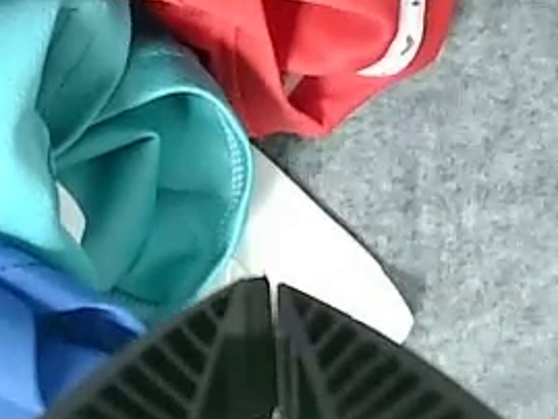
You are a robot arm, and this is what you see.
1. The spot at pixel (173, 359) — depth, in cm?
11.1 centimeters.
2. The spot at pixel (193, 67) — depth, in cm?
21.1 centimeters.
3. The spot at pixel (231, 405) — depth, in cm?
11.8 centimeters.
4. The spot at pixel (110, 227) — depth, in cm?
23.0 centimeters.
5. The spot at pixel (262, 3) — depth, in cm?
19.4 centimeters.
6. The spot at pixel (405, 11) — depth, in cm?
20.6 centimeters.
